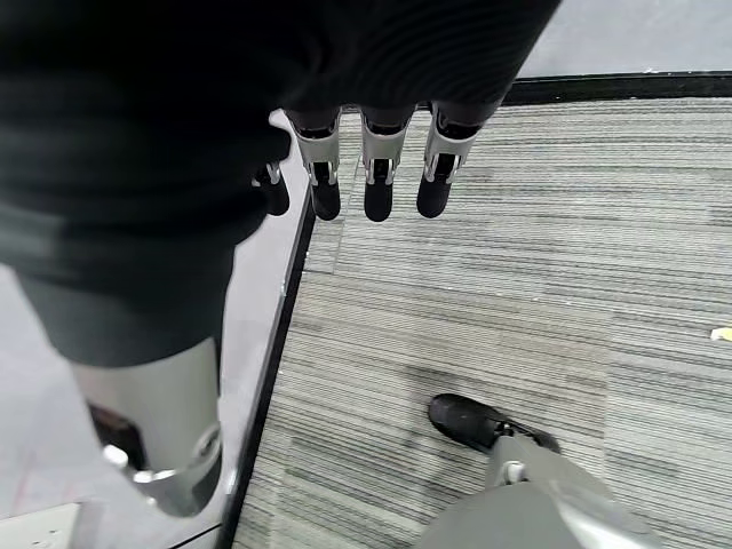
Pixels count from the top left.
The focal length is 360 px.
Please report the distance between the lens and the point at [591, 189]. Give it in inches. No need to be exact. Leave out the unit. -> 25
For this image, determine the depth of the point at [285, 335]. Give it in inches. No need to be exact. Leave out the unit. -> 29
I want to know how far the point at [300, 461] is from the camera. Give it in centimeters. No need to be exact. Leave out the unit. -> 69
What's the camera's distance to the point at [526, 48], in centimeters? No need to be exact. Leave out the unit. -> 7
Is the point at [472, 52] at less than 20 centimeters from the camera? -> yes
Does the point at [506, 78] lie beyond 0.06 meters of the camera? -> yes
